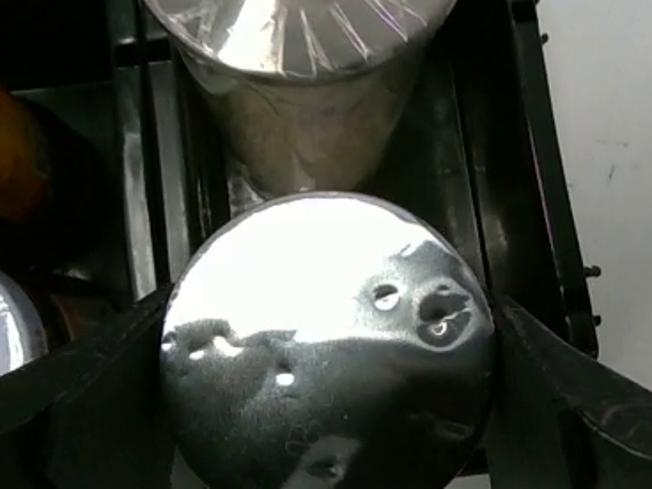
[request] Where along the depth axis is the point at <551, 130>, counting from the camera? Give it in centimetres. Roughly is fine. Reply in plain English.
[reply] Somewhere near 21cm.
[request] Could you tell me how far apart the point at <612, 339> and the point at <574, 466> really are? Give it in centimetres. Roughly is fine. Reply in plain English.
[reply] Approximately 22cm.
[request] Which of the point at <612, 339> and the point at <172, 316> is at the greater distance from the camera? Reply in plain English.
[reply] It would be the point at <612, 339>.
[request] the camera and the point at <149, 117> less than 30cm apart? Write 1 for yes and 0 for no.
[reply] 1
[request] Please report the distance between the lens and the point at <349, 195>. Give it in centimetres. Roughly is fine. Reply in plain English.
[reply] 12cm, roughly.
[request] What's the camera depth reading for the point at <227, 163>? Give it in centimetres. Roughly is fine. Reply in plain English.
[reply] I'd estimate 26cm.
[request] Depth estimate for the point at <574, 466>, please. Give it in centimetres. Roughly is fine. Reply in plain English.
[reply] 8cm from the camera.
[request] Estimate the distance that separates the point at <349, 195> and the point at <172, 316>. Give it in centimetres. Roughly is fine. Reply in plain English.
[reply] It's about 4cm.
